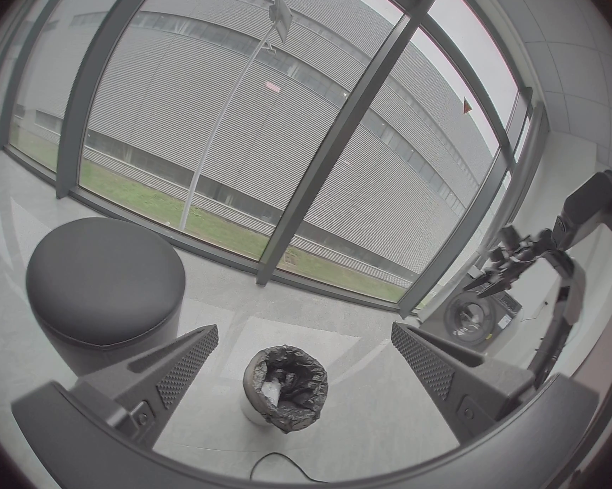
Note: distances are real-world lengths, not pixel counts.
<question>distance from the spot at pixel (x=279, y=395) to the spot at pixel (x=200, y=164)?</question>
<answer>1036 mm</answer>
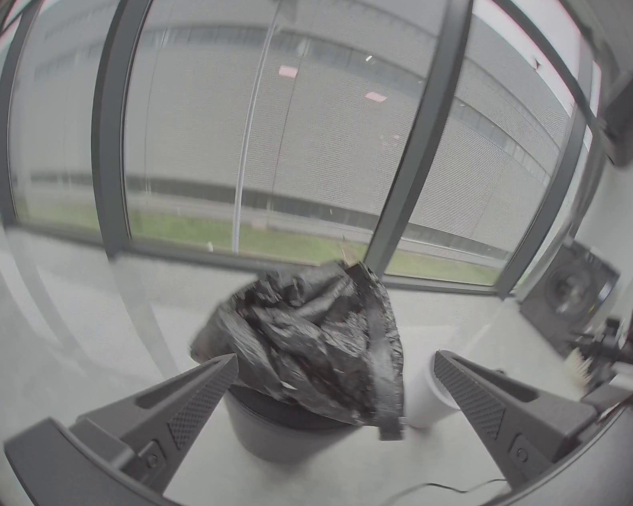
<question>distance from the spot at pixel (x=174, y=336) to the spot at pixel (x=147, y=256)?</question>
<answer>517 mm</answer>
